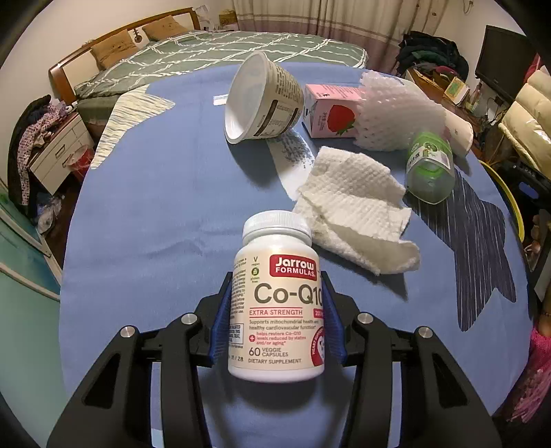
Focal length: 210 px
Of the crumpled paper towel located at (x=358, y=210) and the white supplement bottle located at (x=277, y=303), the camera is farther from the crumpled paper towel.
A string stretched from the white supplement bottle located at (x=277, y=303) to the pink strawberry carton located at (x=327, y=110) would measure 17.8 cm.
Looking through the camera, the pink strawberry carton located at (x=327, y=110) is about 17.7 cm away.
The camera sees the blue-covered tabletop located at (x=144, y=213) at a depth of 15.9 cm.
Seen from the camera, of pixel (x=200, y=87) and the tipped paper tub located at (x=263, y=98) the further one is pixel (x=200, y=87).
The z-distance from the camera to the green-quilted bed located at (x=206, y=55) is 101.1 cm.
